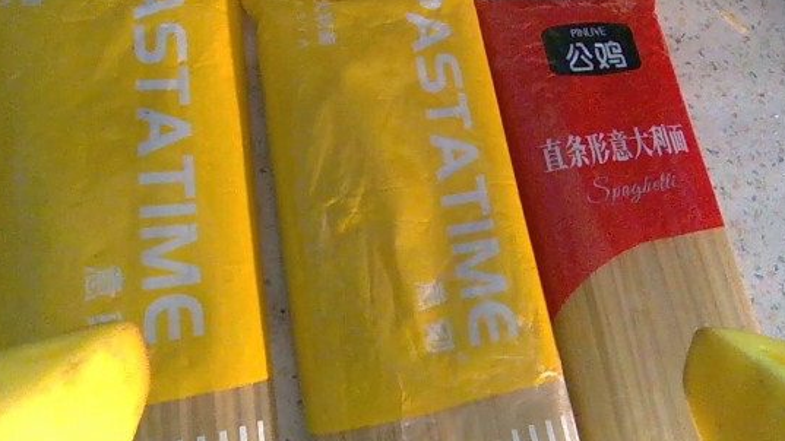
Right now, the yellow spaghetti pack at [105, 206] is 112 mm from the gripper tips.
